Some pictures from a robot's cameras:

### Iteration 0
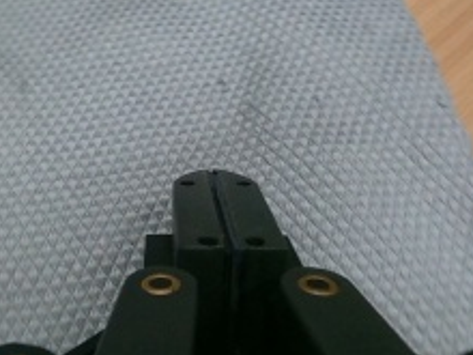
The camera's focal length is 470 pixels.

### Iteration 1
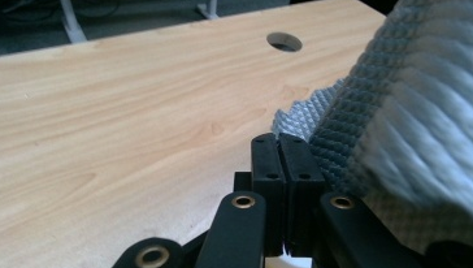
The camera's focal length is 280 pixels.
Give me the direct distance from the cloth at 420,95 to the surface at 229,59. 28.9cm.
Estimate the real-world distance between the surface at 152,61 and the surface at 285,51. 16.7cm.
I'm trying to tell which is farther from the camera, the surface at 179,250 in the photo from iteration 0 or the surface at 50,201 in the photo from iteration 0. The surface at 50,201 in the photo from iteration 0.
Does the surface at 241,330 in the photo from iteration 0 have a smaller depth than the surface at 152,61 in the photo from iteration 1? Yes.
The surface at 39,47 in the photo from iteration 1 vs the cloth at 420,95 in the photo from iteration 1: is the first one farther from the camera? Yes.
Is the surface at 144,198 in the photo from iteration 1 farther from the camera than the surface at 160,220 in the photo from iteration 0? Yes.
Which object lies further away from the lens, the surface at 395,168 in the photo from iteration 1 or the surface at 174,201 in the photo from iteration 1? The surface at 174,201 in the photo from iteration 1.
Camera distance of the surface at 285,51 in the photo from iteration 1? 36.9cm.
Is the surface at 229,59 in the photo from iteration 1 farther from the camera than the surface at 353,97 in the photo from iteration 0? Yes.
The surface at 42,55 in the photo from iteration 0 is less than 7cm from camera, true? No.
